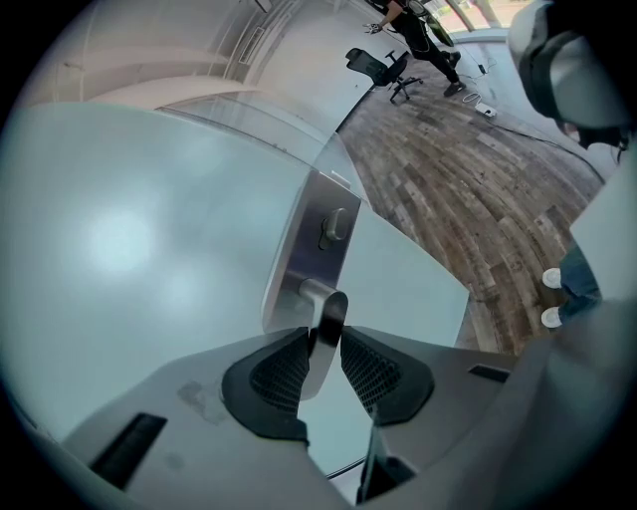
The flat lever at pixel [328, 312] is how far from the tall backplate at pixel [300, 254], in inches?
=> about 2.3 inches
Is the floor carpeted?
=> No, it looks like wood planks.
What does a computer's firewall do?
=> It monitors network traffic and blocks connections that its rules don't allow.
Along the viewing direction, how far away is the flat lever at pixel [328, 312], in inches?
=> about 4.0 inches
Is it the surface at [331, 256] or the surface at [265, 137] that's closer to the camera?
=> the surface at [331, 256]
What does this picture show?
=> A fisheye view of a gripper's two dark, textured fingers at a metal lever handle on a pale panel, with a wood-look floor, an office chair and people's legs beyond.
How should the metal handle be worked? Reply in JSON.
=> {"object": "metal lever handle", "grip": "close the fingers firmly around the lever", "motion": "turn it gently about its pivot, then push or pull", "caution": "don't force it if it resists, as it may be locked"}
